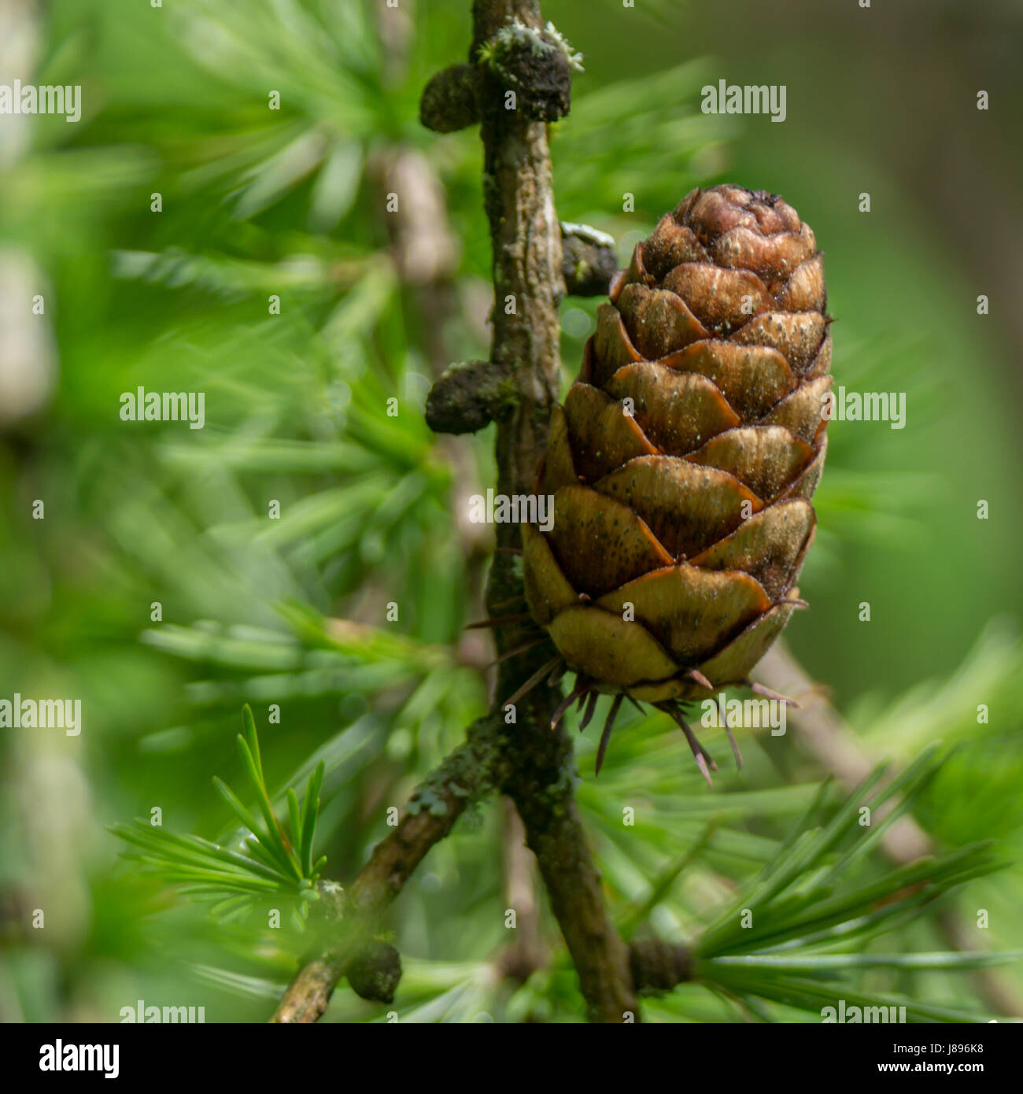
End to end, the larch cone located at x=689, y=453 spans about 3.4 centimetres.
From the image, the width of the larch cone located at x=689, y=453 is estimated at 1.8 centimetres.
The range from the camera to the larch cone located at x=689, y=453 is 10.6 centimetres.
